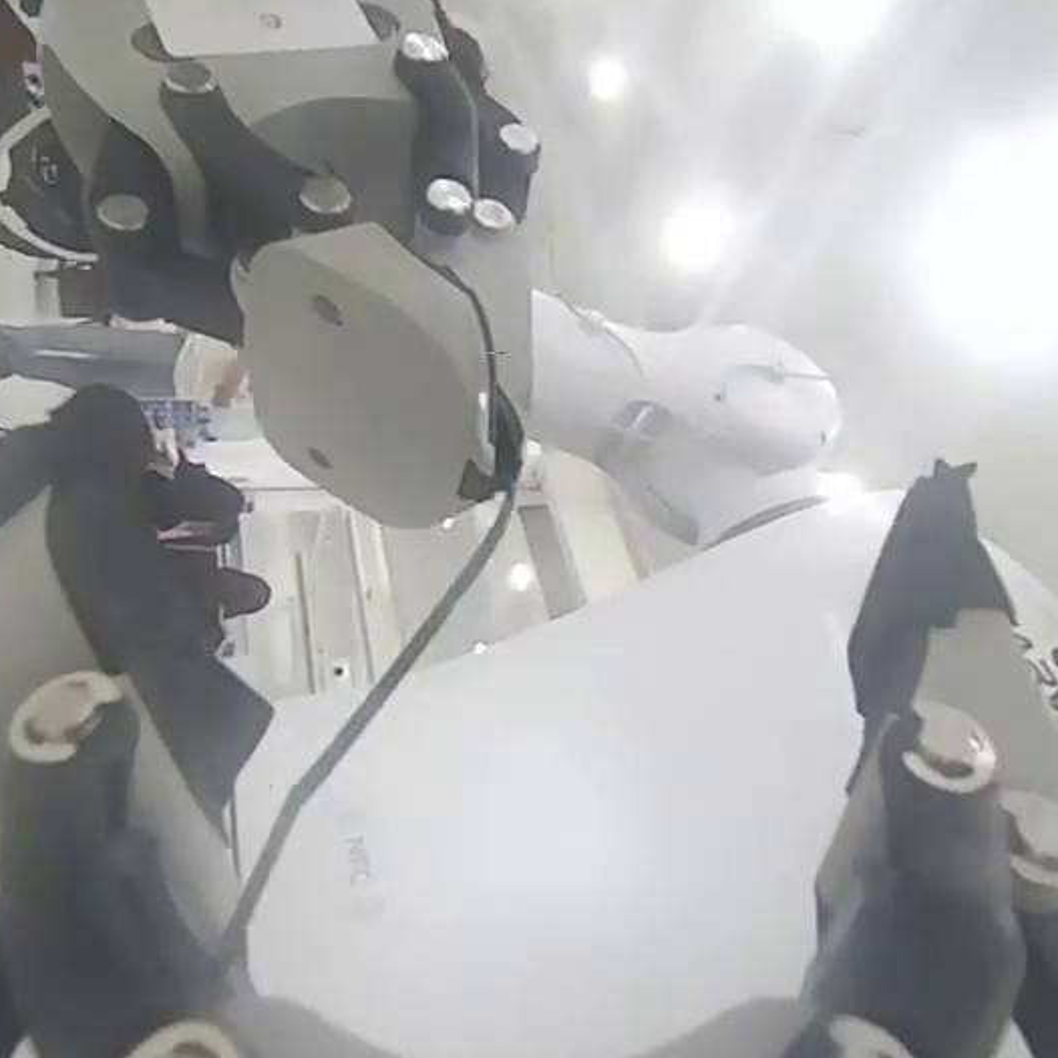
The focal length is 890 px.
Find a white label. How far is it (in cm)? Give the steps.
Pixel: (194, 19)
Endpoints: (151, 20), (367, 20)
Size in the image = 367 - 151 = 216 px
Real size ≈ 3.8 cm
Depth = focal length · real size / size in the image = 890 · 3.8 / 216 = 15.7 cm
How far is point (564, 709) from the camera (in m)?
0.36
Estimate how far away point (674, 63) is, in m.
5.33
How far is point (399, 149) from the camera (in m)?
0.17
